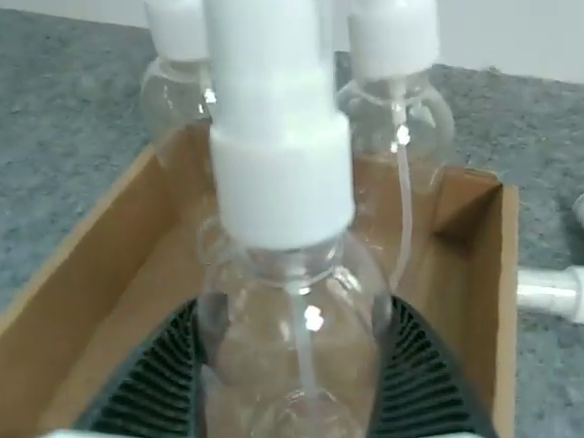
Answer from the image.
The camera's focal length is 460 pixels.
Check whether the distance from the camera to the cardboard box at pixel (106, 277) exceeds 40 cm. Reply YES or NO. NO
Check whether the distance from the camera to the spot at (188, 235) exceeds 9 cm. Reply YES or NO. YES
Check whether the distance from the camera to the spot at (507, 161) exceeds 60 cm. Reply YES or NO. NO
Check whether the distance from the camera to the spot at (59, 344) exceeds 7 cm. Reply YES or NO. YES
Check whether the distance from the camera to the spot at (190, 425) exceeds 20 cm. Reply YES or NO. NO
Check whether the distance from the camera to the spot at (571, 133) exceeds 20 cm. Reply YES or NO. YES
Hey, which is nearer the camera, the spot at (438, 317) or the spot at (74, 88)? The spot at (438, 317)
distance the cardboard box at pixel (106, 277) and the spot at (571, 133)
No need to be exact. Approximately 25 cm
